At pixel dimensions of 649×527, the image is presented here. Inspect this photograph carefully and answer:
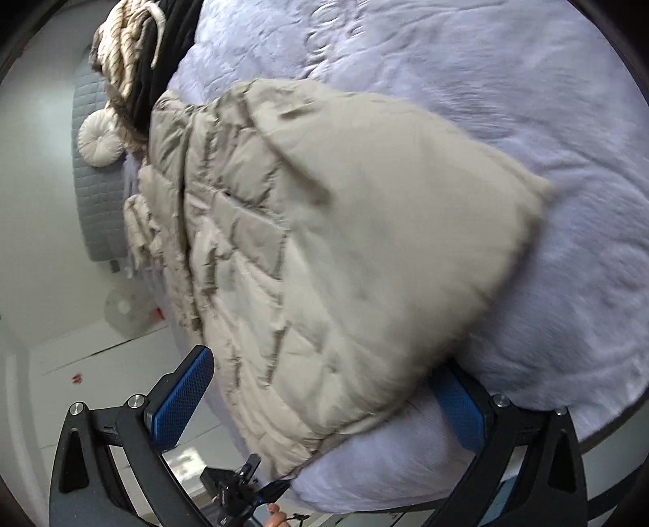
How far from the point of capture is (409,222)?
6.8cm

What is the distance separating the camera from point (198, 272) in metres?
0.272

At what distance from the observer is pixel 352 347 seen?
104 mm

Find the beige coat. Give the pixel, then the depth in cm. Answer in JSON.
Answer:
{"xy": [325, 251], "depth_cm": 10.7}

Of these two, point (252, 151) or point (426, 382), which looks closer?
point (426, 382)

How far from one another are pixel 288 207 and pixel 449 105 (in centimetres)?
9.7

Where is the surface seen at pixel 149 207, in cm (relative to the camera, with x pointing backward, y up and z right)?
(-41.9, 14.3, -34.8)

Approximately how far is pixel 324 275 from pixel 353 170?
0.049 m

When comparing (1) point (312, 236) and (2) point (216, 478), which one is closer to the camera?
(1) point (312, 236)

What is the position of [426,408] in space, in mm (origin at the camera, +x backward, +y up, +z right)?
(-104, -66, 54)

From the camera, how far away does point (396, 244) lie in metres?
0.073

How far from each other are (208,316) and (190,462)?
5.822ft

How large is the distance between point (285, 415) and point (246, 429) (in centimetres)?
27.0

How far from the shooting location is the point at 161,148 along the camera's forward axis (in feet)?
0.834

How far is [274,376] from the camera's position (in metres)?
0.197

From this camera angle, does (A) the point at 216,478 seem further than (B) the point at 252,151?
Yes

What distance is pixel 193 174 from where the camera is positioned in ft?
0.762

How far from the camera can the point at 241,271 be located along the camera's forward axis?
0.190 meters
